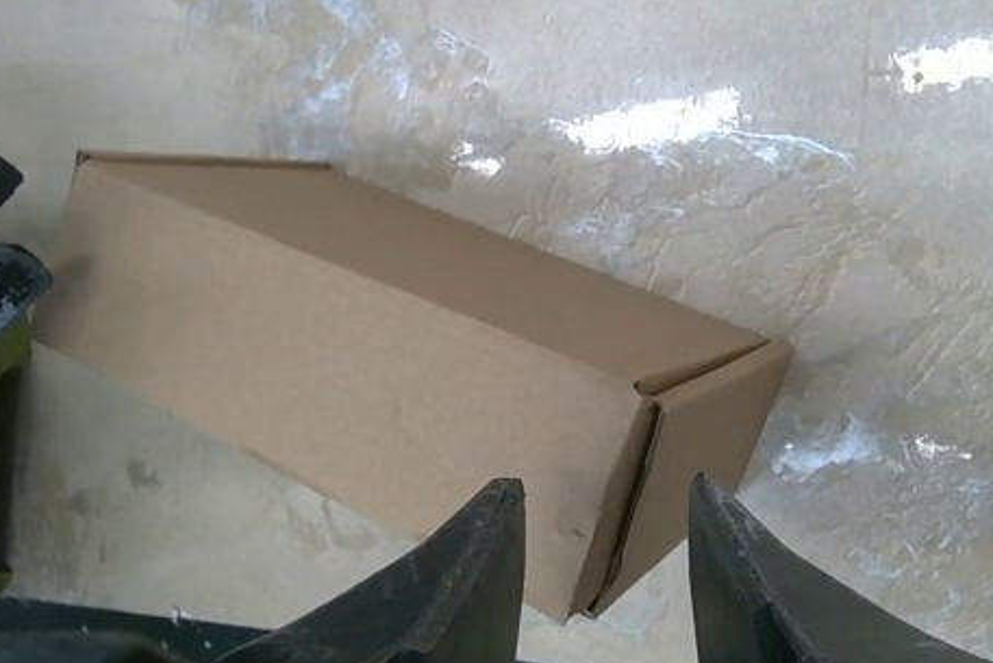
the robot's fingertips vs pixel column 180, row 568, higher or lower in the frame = higher
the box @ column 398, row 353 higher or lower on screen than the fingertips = higher
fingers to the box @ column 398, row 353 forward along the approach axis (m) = 0.041
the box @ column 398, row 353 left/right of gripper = left
